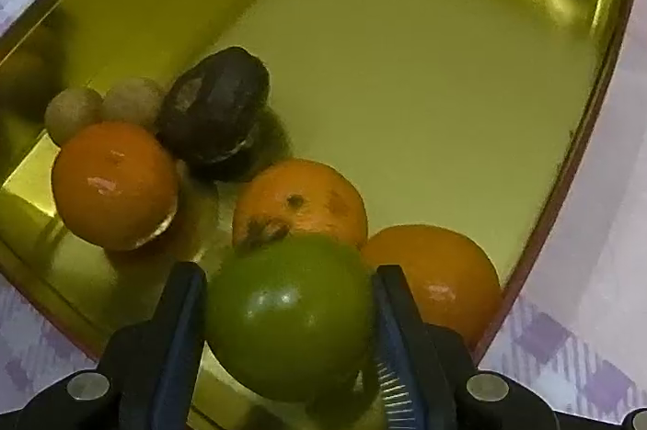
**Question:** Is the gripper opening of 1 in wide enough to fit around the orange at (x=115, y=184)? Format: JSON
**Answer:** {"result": false}

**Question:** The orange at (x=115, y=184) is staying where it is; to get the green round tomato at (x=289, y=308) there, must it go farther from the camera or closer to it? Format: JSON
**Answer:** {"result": "farther"}

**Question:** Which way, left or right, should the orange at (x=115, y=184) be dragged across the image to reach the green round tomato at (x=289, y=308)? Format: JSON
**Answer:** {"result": "right"}

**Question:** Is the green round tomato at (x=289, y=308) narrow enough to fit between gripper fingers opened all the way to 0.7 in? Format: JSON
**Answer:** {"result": false}

